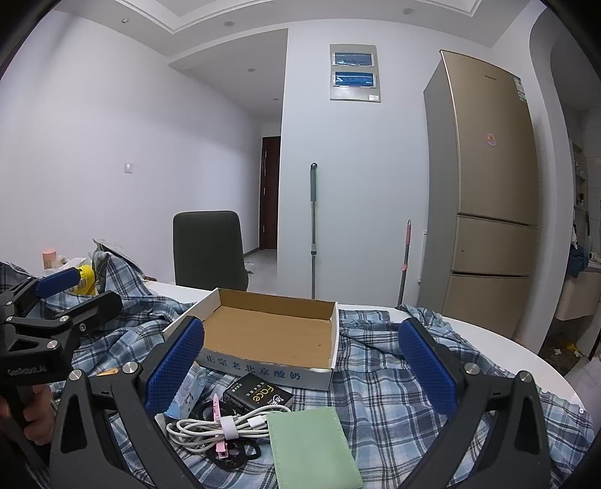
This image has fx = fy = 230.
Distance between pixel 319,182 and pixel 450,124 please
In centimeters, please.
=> About 84.7cm.
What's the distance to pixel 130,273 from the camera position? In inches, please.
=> Its depth is about 13.9in.
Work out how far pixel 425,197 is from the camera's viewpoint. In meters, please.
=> Looks like 1.230m.
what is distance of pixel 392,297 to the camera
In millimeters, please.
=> I'd estimate 1398mm.
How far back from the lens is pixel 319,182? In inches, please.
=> It's roughly 54.1in from the lens.
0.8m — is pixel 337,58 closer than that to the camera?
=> No.
